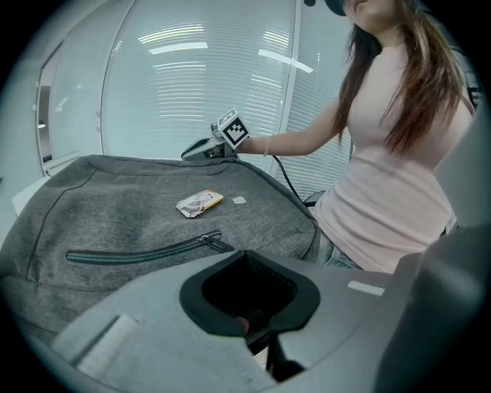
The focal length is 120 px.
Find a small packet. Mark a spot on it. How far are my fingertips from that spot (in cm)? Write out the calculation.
Where the fingertips would meet: at (253, 247), depth ≈ 11.0 cm
Small packet: at (199, 203), depth ≈ 16.4 cm
Ahead = object depth - fingertip depth = 16.4 - 11.0 = 5.4 cm
Right of the fingertips ≈ -7.5 cm
Down from the fingertips ≈ -4.1 cm
Distance = sqrt(ahead^2 + right^2 + down^2) = sqrt(5.4^2 + (-7.5)^2 + (-4.1)^2) = 10.1 cm
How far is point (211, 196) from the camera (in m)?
0.181
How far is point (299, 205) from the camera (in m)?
0.181
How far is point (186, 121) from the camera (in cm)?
48.1
